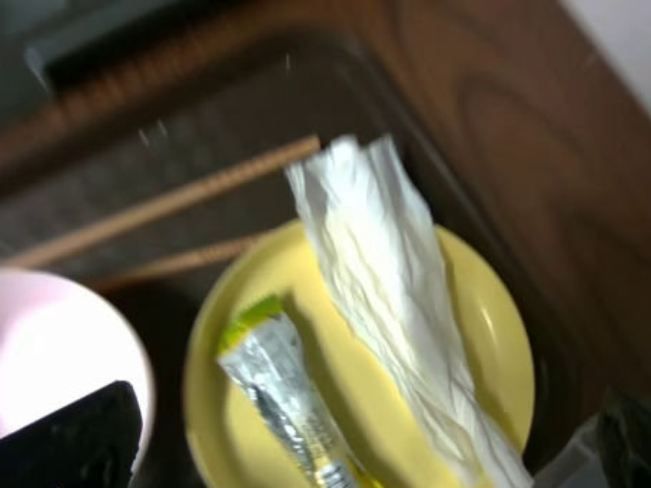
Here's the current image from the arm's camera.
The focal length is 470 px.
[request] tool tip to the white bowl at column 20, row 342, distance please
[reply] 22.8cm
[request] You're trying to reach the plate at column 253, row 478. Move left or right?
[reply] Left
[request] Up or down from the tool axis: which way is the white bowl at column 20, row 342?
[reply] Down
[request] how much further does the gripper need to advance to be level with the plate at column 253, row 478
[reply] 10.2cm
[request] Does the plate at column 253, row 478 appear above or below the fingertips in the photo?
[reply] Below
